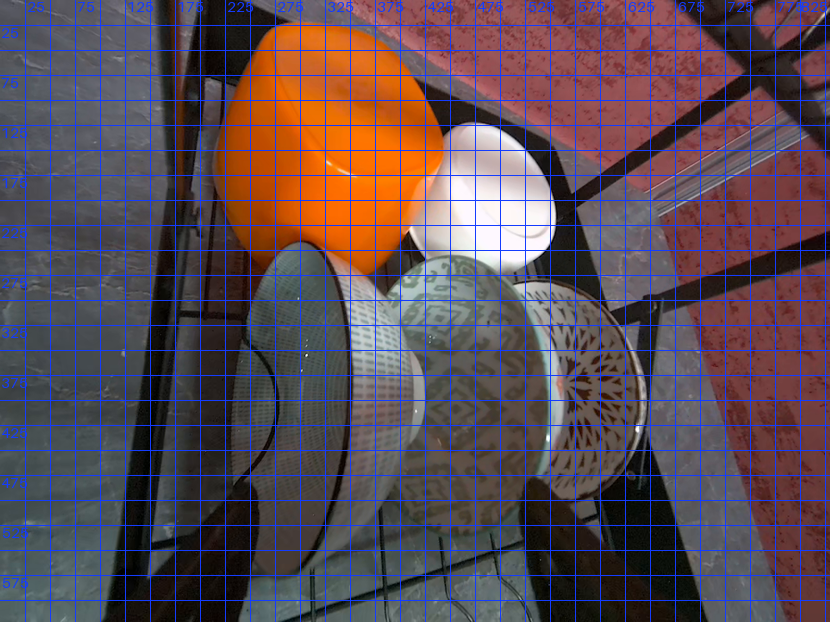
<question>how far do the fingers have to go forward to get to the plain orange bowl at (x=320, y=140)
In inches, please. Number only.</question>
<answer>3.6</answer>
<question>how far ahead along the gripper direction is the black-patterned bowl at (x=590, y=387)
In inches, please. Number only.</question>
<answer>3.1</answer>
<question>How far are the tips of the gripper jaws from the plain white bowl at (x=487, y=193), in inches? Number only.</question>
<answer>7.2</answer>
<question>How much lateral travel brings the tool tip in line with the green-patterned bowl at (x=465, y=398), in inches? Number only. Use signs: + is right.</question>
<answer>+1.9</answer>
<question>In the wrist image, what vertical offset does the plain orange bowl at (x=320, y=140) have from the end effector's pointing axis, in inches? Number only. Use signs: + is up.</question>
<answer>+3.1</answer>
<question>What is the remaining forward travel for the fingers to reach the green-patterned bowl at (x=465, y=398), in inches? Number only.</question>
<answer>3.8</answer>
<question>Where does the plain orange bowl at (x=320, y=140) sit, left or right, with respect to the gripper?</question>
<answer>left</answer>
